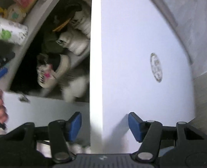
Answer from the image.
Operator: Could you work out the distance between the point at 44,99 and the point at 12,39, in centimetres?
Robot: 42.8 centimetres
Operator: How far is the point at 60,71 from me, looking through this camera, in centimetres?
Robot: 59.3 centimetres
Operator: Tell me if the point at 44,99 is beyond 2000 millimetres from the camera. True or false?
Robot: false
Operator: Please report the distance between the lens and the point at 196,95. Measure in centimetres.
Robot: 82.7 centimetres
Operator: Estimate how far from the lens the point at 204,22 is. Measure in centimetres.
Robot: 83.9 centimetres
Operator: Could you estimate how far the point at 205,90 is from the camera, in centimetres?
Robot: 78.7 centimetres
